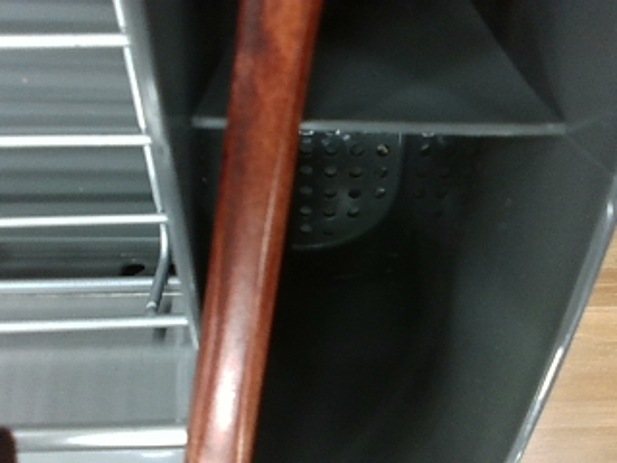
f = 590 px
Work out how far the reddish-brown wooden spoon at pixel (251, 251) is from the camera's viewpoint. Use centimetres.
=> About 7.6 cm.
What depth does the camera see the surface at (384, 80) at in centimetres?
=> About 8.5 cm.
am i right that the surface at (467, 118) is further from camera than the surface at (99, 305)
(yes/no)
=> No.
